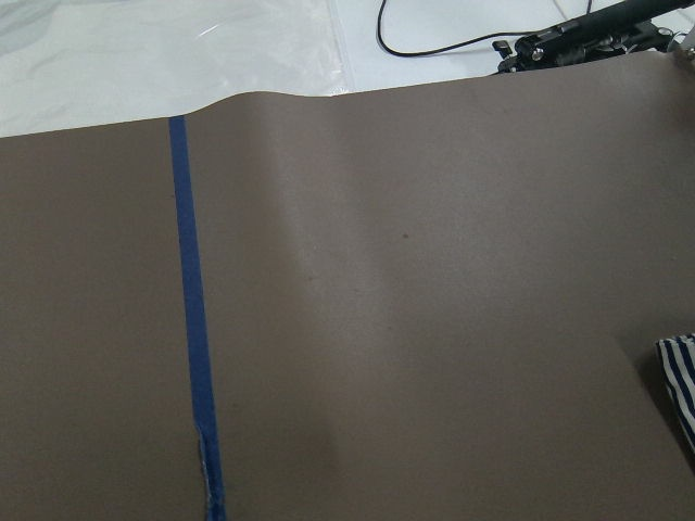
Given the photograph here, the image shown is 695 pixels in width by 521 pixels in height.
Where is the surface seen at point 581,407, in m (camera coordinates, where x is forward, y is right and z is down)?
(0.247, 0.114, 0.071)

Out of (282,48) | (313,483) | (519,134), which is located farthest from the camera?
(282,48)

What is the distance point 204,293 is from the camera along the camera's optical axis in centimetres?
26.7

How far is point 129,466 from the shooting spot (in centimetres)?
22.6

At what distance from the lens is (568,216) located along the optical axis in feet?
0.99

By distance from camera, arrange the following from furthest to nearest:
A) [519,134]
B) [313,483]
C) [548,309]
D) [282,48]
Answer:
[282,48] > [519,134] > [548,309] > [313,483]

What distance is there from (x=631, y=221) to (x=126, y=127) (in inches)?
12.43

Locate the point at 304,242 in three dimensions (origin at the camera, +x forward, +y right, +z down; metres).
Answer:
(0.285, -0.025, -0.012)

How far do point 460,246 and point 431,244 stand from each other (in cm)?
1.7

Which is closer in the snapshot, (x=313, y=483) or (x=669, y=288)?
(x=313, y=483)

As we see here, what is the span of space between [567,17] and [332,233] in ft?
1.49

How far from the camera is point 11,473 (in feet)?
0.73

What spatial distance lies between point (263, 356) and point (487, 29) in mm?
461

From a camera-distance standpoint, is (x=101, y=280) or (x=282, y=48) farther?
(x=282, y=48)

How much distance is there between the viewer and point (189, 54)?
19.60 inches

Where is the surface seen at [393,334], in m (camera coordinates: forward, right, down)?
(0.261, 0.024, 0.037)

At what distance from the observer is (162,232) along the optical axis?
28.4 centimetres

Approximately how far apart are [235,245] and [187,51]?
0.31m

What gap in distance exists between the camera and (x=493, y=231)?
0.29 m

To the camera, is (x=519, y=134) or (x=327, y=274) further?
(x=519, y=134)

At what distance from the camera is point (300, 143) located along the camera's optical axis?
1.046ft

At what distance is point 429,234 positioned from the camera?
0.956 feet

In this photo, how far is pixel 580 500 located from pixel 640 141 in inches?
9.18
